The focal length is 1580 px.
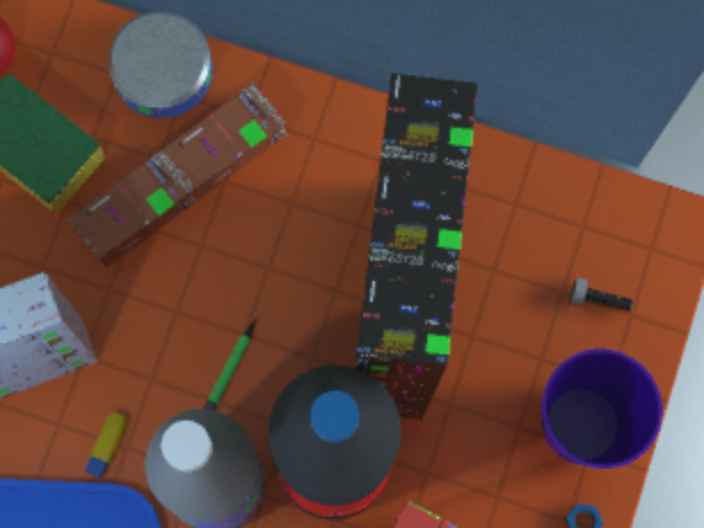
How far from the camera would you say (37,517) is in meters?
1.257

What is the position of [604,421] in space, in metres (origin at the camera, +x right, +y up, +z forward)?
(0.203, -0.128, 1.280)

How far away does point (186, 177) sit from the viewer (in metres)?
1.288

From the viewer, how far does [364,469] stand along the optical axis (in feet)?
3.353

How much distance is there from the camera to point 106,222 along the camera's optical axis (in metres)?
1.278

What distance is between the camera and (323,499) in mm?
1062

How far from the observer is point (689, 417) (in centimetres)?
221.7

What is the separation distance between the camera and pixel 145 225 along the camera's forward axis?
127.9cm

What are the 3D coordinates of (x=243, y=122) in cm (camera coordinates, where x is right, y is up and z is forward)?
(-9.0, 11.6, 129.9)

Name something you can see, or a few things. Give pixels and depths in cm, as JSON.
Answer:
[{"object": "sponge", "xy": [33, 142], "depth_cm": 128.9}, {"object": "plug", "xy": [106, 444], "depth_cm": 125.8}]

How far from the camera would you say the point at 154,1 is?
2.296 m
